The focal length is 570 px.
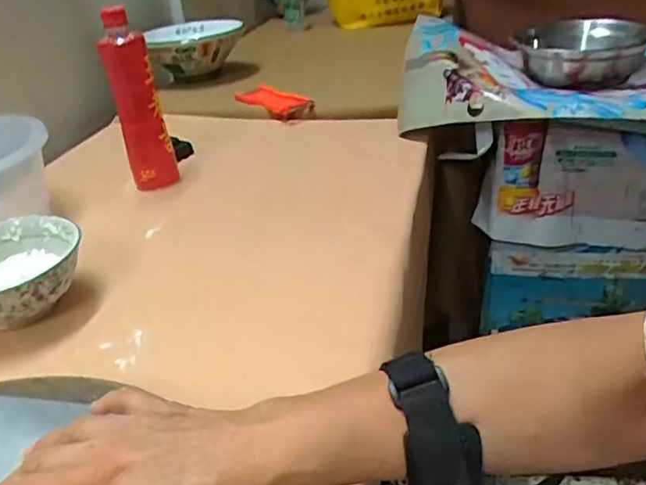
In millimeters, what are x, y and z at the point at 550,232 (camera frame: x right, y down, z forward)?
(342, -15, 866)

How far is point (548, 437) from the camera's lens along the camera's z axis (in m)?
0.267

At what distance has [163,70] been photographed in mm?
1203

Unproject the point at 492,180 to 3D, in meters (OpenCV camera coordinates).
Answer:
(0.259, -0.095, 0.879)

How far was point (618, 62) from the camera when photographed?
0.791 meters

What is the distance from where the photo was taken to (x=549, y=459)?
0.279 metres

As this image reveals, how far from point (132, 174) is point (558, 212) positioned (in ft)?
2.046

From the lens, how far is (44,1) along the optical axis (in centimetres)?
97.2

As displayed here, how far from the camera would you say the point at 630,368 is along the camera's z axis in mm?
271

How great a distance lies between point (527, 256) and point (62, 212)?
0.729 metres

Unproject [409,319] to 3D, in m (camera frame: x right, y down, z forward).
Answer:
(0.120, 0.107, 0.793)

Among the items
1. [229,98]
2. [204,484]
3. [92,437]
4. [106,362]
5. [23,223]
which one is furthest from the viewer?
[229,98]

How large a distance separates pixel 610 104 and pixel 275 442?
66.1 cm

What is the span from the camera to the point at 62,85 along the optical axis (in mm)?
1072

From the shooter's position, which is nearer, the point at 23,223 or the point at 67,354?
the point at 67,354

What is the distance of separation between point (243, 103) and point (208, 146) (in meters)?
0.195

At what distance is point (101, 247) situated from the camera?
2.995ft

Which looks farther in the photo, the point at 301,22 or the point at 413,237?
the point at 301,22

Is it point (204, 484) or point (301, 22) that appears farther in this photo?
point (301, 22)

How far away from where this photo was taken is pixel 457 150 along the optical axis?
2.769ft

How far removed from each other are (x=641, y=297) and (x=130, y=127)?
79.2 cm

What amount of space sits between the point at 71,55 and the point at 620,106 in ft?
2.905

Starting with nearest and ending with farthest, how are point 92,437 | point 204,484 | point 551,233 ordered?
point 204,484 < point 92,437 < point 551,233
